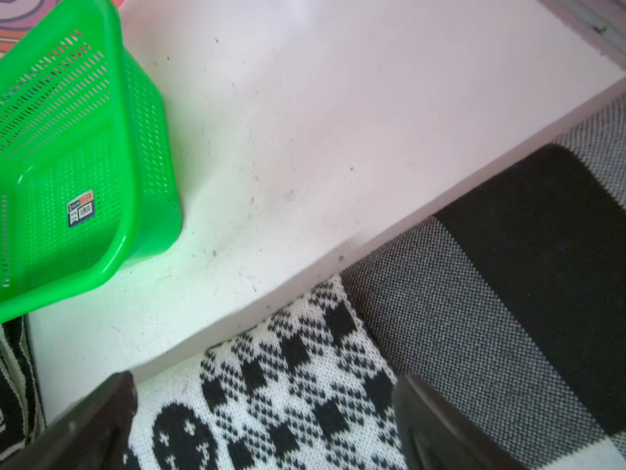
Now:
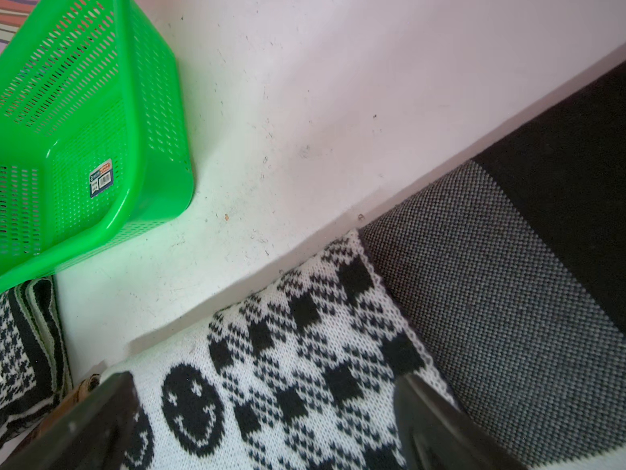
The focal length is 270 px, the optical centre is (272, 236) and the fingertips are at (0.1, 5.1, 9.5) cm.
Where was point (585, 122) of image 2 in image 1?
[517, 193]
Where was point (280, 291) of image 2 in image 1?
[271, 331]
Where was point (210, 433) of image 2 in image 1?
out of view
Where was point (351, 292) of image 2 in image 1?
[336, 335]
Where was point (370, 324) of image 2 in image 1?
[354, 363]
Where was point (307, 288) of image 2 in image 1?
[296, 329]
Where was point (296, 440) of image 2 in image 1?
out of view
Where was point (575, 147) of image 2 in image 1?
[512, 213]
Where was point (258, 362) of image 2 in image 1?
[252, 401]
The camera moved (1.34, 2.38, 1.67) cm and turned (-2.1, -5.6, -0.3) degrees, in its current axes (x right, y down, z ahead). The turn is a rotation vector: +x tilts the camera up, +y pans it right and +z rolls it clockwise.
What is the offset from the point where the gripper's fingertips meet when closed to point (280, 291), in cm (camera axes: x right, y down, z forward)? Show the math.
Same point in image 1: (271, 331)
Lens distortion: small, but non-square pixels can throw off triangulation
Estimated depth ≈ 19.1 cm
Right of the camera ≈ 0.5 cm
Down from the camera ≈ 3.6 cm
From the fingertips = (right, down, depth) - fingertips = (0.5, 3.6, 19.1) - (0.1, 5.1, 9.5) = (0.4, -1.5, 9.6) cm
Between the fingers? no
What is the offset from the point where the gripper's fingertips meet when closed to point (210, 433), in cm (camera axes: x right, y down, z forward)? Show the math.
Same point in image 1: out of view, so can't triangulate
Estimated depth ≈ 20.4 cm
Right of the camera ≈ -4.7 cm
Down from the camera ≈ 13.9 cm
From the fingertips = (right, down, depth) - fingertips = (-4.7, 13.9, 20.4) - (0.1, 5.1, 9.5) = (-4.8, 8.8, 10.9) cm
Between the fingers? no
